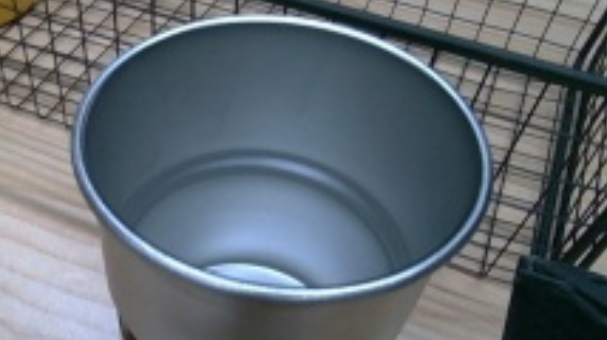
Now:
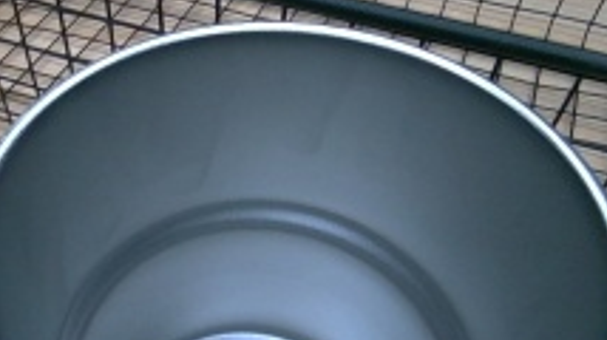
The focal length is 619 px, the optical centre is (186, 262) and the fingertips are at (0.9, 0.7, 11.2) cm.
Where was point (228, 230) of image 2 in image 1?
[234, 174]
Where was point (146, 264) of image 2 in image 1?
[172, 196]
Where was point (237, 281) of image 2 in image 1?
[238, 216]
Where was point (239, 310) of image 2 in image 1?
[237, 242]
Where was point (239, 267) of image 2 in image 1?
[240, 205]
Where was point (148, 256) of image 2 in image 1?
[175, 189]
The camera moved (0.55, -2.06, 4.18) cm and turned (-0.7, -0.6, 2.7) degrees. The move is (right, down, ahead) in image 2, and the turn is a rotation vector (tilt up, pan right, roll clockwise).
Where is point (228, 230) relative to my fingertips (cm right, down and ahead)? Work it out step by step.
Match in image 1: (234, 174)
Lens distortion: small
Without the rotation = (234, 174) rotated by (0.7, 0.6, -2.7) degrees = (236, 164)
Disparity in y = 164 - 230 = -66 px
Pixels from centre = 164 - 262 = -98 px
Depth = (focal length × move down - pixels from centre × move ahead) / disparity = (619 × (-2.06) - (-98) × 4.18) / (-66) = (-1275.14 - (-409.64)) / (-66) = -865.5 / (-66) = 13.1 cm
Right of the camera = (x - centre x) × depth / focal length = (228 - 186) × 13.1 / 619 = 0.9 cm
Down from the camera = (y - centre y) × depth / focal length = (230 - 262) × 13.1 / 619 = -0.7 cm
From the fingertips = (right, down, depth) - fingertips = (0.9, -0.7, 13.1) - (0.9, 0.7, 11.2) = (0.0, -1.4, 1.9) cm
Between the fingers? no
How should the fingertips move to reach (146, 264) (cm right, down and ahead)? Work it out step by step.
Match in image 1: (172, 196)
Lens distortion: small
Without the rotation = (172, 196) rotated by (0.7, 0.6, -2.7) degrees = (175, 189)
Disparity in y = 189 - 264 = -75 px
Pixels from centre = 189 - 262 = -73 px
Depth = (focal length × move down - pixels from centre × move ahead) / disparity = (619 × (-2.06) - (-73) × 4.18) / (-75) = (-1275.14 - (-305.14)) / (-75) = -970 / (-75) = 12.9 cm
Right of the camera = (x - centre x) × depth / focal length = (146 - 186) × 12.9 / 619 = -0.8 cm
Down from the camera = (y - centre y) × depth / focal length = (264 - 262) × 12.9 / 619 = 0.0 cm
From the fingertips = (right, down, depth) - fingertips = (-0.8, 0.0, 12.9) - (0.9, 0.7, 11.2) = (-1.7, -0.7, 1.7) cm
Between the fingers? no
